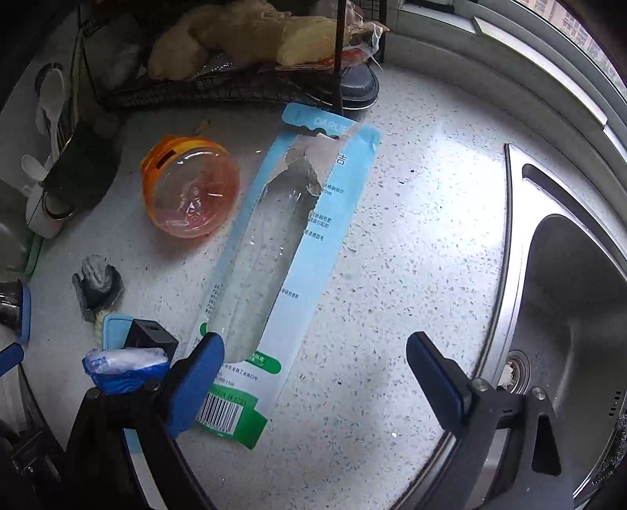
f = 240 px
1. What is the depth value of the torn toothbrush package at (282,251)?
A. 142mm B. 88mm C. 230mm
A.
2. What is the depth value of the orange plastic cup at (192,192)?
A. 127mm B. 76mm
A.
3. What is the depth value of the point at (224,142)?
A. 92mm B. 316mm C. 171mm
C.
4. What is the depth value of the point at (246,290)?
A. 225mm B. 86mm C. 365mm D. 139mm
D.
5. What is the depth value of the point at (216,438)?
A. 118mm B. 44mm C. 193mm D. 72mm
A.
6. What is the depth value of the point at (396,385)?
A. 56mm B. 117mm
B.
